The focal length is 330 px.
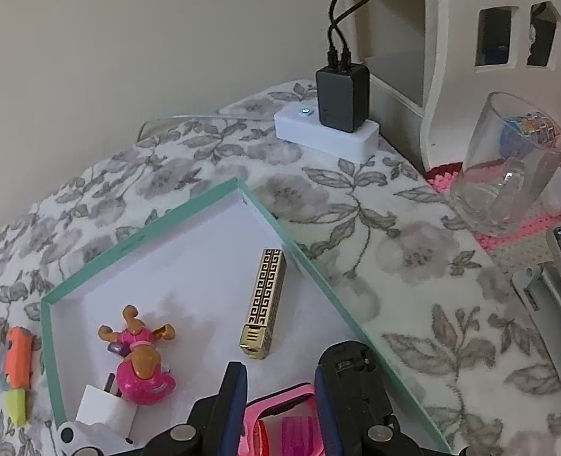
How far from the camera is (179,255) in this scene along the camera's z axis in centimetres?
28.6

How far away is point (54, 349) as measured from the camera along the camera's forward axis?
226 mm

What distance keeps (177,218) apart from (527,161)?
300 millimetres

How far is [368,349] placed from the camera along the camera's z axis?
181 millimetres

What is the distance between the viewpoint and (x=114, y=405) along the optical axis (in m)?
0.177

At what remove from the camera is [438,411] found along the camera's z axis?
16.8 cm

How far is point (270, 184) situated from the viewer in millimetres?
329

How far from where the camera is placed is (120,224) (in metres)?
0.335

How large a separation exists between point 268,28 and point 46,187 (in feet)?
1.443

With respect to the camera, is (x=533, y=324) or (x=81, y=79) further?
(x=81, y=79)

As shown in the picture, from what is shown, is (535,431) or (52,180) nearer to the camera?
(535,431)

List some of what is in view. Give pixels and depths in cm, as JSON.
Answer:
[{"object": "plain cream wall", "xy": [86, 45], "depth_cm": 35.4}]

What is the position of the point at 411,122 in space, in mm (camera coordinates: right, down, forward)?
(176, -150, 405)

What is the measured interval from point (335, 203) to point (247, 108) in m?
0.233

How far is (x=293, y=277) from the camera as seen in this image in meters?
0.250

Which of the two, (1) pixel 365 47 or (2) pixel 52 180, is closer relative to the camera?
(2) pixel 52 180

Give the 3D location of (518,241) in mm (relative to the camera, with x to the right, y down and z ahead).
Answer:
(228, 2, 253)

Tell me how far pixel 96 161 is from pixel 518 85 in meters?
0.607
